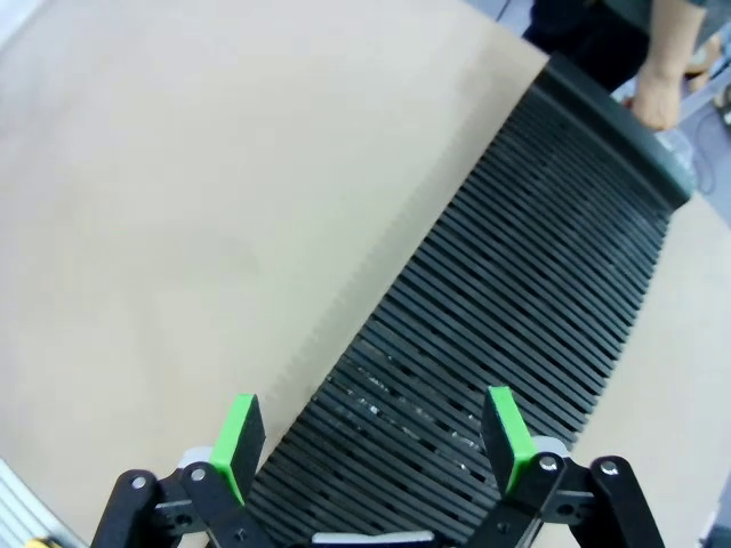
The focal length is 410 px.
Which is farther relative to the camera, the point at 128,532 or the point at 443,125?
the point at 443,125

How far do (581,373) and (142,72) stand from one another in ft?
1.46

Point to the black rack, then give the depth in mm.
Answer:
(503,331), 269 mm

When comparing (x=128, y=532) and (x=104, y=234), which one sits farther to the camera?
(x=104, y=234)

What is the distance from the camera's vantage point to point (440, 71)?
0.33 metres

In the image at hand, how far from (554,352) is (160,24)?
455 millimetres

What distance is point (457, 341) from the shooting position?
10.43 inches

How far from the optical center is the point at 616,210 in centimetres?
29.7

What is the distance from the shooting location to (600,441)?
0.908ft

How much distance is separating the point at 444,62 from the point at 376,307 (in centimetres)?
23.5

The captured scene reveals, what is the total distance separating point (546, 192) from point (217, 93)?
277 millimetres

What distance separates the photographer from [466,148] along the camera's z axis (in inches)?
12.39

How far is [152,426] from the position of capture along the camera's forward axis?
0.828 feet

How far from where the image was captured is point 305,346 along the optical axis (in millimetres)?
274

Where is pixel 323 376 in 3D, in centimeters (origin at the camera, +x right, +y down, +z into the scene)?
(-2.9, 6.2, 27.2)

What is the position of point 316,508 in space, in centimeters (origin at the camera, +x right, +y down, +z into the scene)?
(-3.2, 14.4, 23.6)

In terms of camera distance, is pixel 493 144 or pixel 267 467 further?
pixel 493 144

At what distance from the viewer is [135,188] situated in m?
0.28
